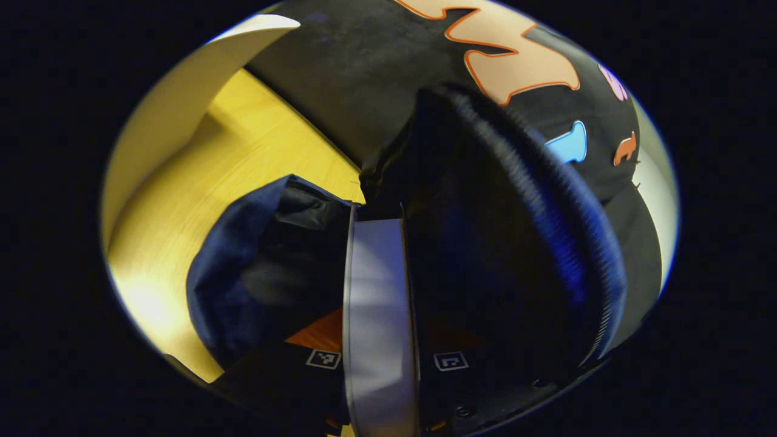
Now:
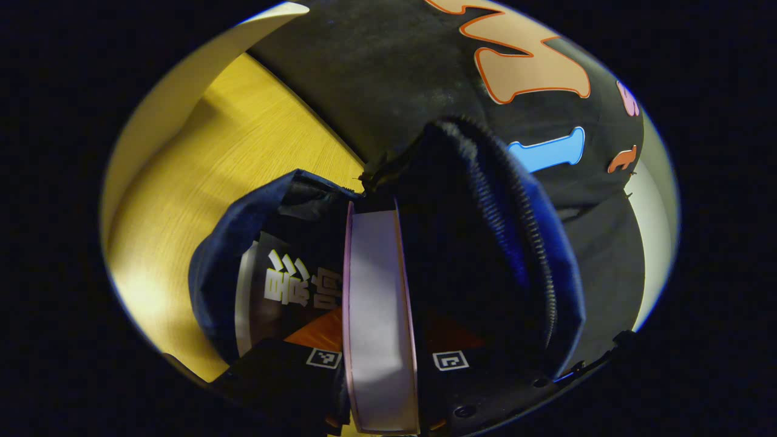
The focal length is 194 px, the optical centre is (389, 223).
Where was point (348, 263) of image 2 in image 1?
moved
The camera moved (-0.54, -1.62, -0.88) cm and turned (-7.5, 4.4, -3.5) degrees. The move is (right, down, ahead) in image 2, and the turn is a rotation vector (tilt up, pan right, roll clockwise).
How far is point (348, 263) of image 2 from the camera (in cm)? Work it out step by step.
Same point in image 1: it moved, so can't triangulate
Depth ≈ 8.8 cm
